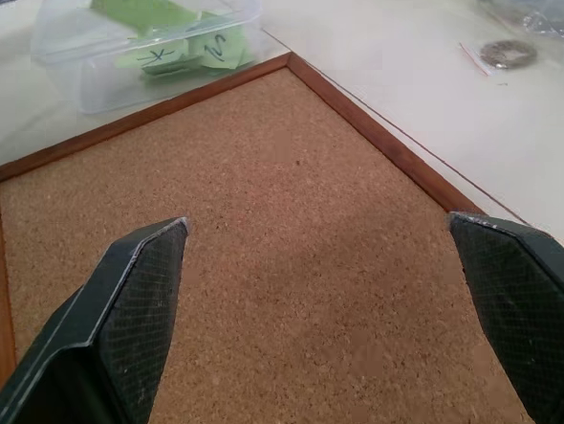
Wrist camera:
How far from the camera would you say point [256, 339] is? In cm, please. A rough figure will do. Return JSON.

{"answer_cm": 20}

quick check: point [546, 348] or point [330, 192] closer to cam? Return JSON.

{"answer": "point [546, 348]"}

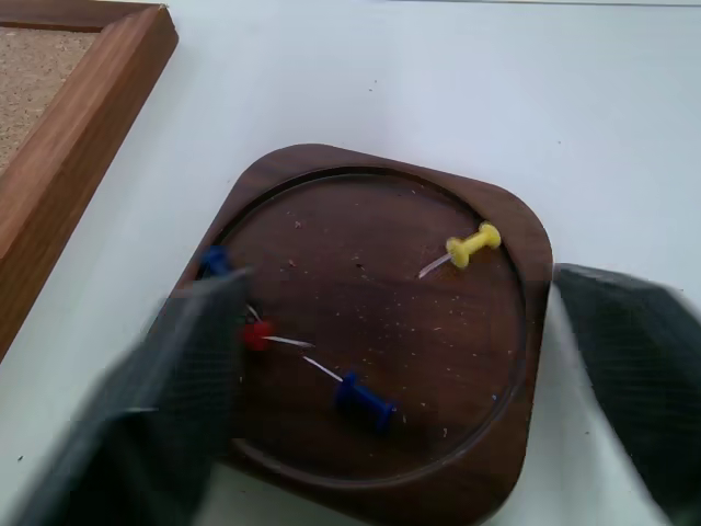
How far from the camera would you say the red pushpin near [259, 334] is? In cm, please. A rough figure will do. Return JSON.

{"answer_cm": 10}

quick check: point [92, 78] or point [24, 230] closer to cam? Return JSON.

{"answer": "point [24, 230]"}

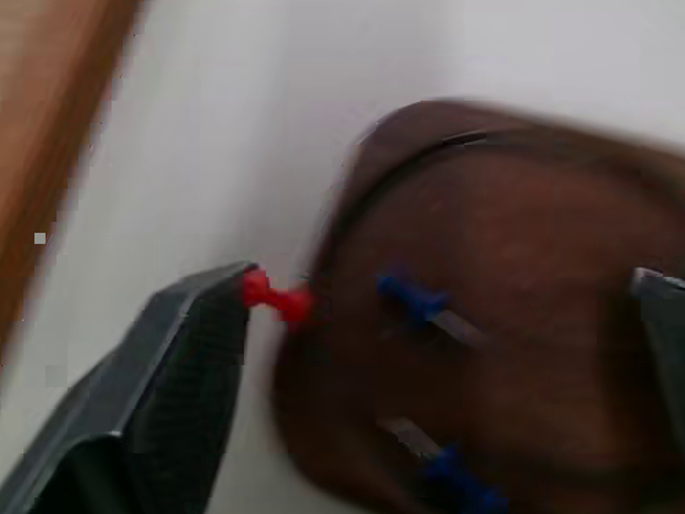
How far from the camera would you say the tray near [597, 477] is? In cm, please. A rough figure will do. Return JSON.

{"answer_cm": 9}

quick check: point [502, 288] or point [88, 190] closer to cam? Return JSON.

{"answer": "point [502, 288]"}

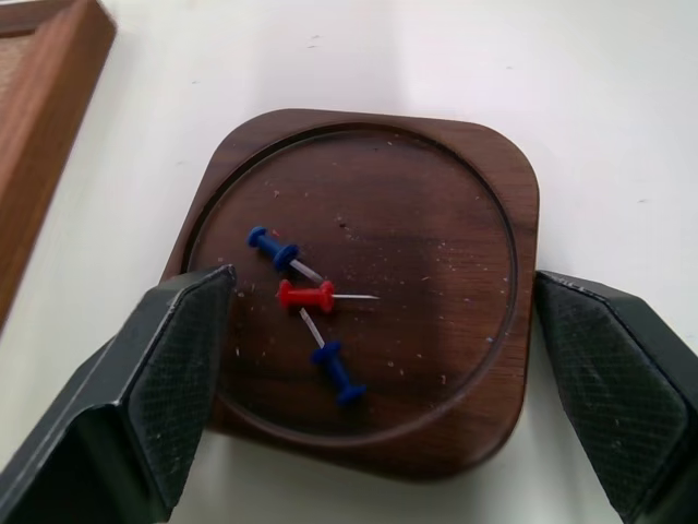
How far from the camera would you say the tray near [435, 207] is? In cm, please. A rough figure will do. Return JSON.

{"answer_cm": 11}

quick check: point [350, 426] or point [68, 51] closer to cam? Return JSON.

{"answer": "point [350, 426]"}

